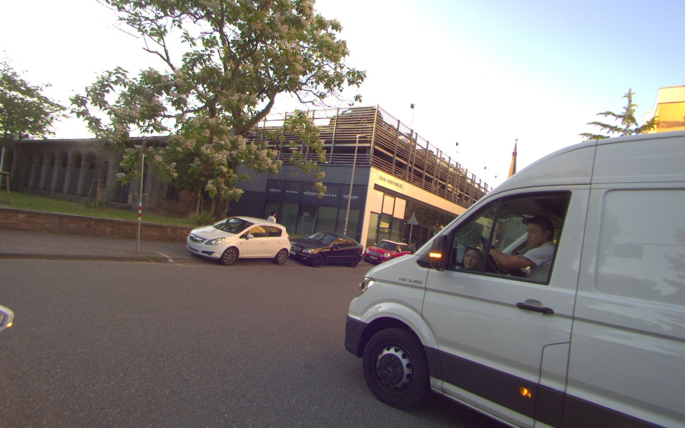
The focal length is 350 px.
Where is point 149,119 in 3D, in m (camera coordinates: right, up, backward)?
(-5.75, 2.96, -10.42)

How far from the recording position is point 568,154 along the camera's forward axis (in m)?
2.77

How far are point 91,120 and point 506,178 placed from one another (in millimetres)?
11994

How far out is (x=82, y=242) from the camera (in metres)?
10.5

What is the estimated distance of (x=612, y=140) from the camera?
2582 mm

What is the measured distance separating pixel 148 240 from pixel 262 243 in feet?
14.3

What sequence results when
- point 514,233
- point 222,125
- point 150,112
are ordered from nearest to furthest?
point 514,233 → point 150,112 → point 222,125

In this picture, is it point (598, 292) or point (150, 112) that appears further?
point (150, 112)

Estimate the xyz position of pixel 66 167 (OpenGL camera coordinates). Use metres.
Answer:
(-34.48, 6.75, -43.80)

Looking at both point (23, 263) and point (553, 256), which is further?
point (23, 263)

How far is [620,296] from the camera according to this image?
2.35 m

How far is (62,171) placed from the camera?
120 feet

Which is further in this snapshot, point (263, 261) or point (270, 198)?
point (270, 198)

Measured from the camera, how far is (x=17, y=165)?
42.9 meters

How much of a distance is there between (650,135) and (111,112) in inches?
474

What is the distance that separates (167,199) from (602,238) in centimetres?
3460

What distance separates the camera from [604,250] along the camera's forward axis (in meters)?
2.47

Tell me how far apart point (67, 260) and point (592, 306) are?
33.3ft

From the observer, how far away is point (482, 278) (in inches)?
116

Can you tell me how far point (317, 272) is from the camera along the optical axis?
526 inches

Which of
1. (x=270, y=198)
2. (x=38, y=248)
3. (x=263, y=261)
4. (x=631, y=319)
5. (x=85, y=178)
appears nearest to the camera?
(x=631, y=319)

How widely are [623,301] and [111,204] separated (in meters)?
35.1

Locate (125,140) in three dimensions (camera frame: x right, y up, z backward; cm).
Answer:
(-603, 221, -972)
